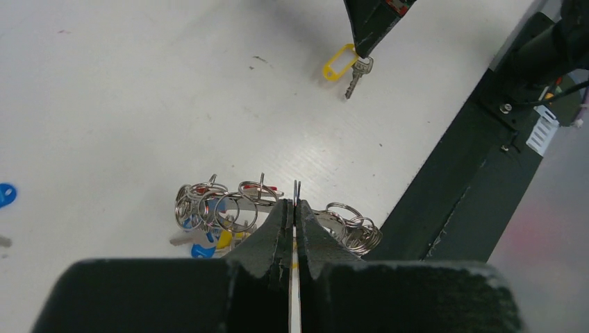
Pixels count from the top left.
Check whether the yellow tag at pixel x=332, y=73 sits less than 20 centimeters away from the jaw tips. no
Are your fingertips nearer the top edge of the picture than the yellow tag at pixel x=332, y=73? no
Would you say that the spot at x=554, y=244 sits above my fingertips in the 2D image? no
